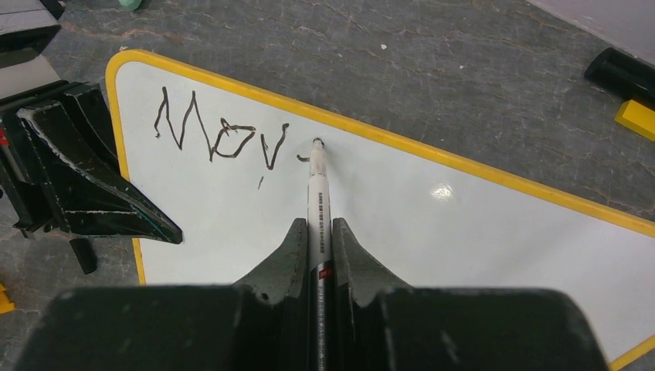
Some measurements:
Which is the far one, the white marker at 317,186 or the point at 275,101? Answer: the point at 275,101
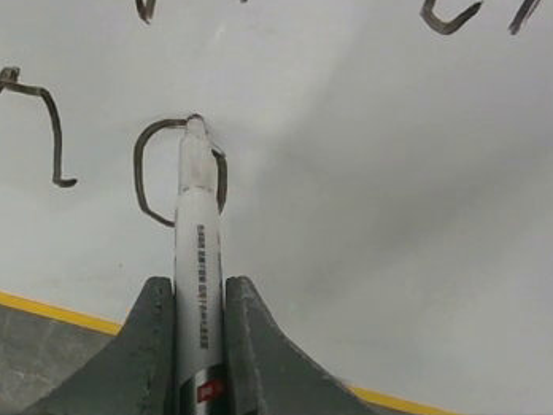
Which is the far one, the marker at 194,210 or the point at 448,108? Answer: the point at 448,108
